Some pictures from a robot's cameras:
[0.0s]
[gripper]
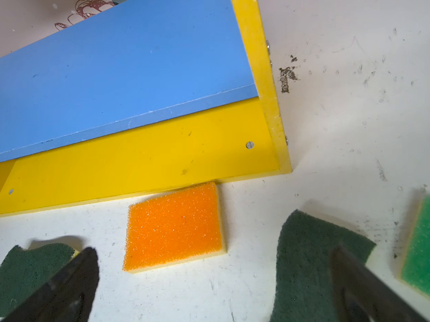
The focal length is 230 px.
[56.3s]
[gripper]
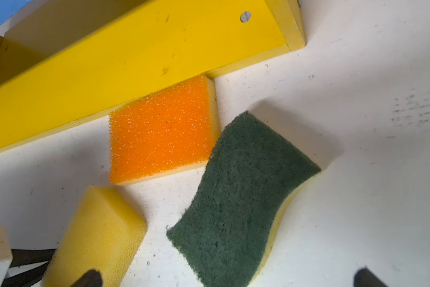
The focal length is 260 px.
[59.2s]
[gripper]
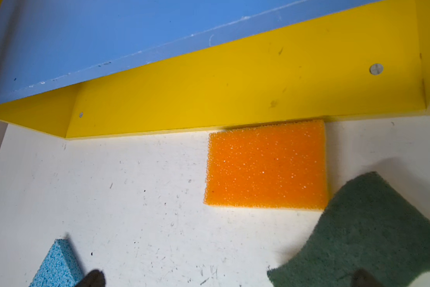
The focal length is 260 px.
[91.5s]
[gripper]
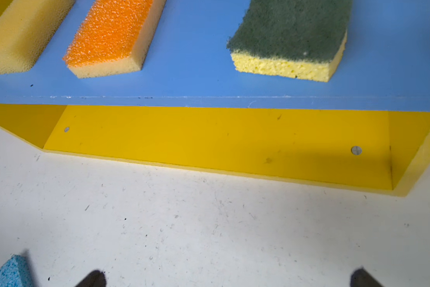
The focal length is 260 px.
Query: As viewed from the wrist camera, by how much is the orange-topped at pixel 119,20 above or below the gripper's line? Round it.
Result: 3 inches up
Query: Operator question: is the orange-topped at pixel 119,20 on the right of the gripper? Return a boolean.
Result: false
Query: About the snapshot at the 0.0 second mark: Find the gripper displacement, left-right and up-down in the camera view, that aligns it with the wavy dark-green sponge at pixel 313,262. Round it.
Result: 3 inches right and 4 inches down
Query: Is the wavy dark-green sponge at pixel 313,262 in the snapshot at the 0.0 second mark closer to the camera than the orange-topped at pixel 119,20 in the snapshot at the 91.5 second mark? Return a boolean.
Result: true
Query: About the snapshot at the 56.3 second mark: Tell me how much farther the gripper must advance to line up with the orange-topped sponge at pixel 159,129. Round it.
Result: 6 inches
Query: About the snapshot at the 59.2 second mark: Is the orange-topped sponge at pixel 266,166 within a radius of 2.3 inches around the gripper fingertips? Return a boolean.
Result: false
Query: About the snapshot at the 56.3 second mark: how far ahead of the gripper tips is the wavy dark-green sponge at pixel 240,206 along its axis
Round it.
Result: 3 inches
